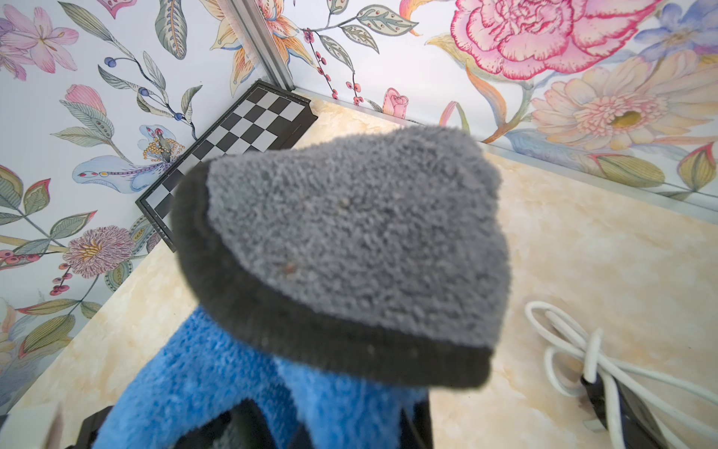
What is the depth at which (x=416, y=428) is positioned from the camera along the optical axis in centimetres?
5.8

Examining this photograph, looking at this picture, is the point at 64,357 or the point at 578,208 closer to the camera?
the point at 578,208

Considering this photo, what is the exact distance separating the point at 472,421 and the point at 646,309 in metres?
0.194

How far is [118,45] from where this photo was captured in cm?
34.2

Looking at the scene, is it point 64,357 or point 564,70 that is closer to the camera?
point 564,70

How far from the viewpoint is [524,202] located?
314mm

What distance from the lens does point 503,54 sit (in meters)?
0.280

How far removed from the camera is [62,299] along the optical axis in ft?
1.342

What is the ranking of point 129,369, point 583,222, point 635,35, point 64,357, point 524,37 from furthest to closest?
point 64,357
point 129,369
point 583,222
point 524,37
point 635,35

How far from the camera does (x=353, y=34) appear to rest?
1.233ft

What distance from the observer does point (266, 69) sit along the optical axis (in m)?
0.519

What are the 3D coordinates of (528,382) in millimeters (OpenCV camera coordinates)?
(168, 147, 237)

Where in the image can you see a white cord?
(574, 349)

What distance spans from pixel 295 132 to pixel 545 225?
1.240 ft

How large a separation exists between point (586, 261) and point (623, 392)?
12.3 cm

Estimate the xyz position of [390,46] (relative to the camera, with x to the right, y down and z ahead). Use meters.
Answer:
(0.056, -0.223, 0.355)

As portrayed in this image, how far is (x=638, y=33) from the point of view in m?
0.210

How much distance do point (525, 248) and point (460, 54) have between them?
0.230m
